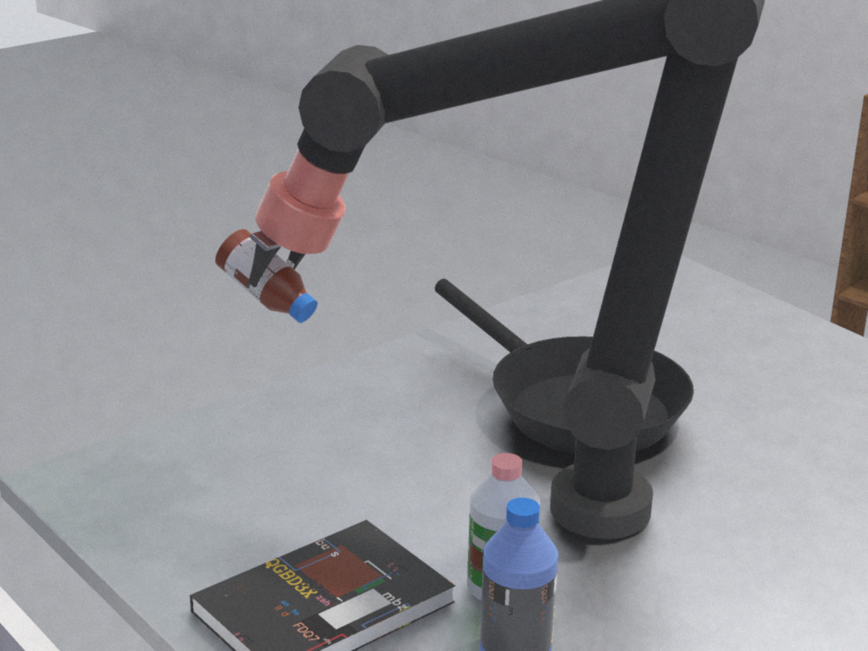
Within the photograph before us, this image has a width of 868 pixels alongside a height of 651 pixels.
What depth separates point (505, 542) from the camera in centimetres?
141.5

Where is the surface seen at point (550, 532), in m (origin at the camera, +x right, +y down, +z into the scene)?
(0.124, 0.221, 1.669)

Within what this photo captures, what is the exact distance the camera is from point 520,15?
4751 mm

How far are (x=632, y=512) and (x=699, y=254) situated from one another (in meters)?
2.799

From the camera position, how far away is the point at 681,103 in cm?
145.2

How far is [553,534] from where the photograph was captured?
166.6 centimetres

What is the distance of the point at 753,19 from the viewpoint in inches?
54.62

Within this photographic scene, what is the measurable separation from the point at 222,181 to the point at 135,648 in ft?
7.383

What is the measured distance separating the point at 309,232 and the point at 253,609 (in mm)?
383

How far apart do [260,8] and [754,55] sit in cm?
198.0

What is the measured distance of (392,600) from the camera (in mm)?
1523

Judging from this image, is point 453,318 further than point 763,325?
Yes

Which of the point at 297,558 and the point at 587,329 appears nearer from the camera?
the point at 297,558

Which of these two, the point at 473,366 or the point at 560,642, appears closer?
the point at 560,642

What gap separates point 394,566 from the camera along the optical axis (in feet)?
5.160

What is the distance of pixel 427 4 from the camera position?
4987mm

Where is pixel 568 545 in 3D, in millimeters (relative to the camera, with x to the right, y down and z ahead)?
(141, 231, 1648)

